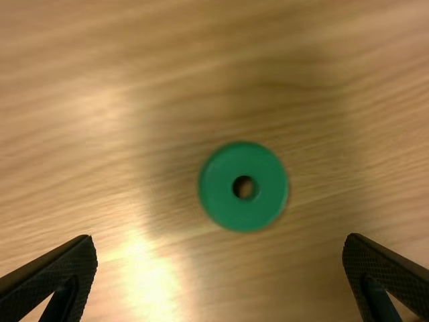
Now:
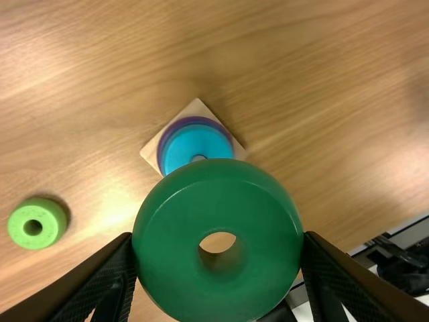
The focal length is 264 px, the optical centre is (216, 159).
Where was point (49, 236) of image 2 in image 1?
out of view
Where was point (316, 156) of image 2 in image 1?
out of view
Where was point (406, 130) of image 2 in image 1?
out of view
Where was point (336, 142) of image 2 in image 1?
out of view
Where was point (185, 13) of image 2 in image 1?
out of view
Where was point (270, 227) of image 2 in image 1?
moved
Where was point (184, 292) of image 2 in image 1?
moved
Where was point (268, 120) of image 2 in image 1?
out of view
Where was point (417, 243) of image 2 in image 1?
out of view
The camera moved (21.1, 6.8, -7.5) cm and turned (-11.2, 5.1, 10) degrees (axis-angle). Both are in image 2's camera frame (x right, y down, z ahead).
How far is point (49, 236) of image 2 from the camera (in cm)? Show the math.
In image 1: out of view, so can't triangulate
Estimated depth ≈ 26.7 cm
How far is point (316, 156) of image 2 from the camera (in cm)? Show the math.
In image 1: out of view, so can't triangulate
Estimated depth ≈ 32.1 cm
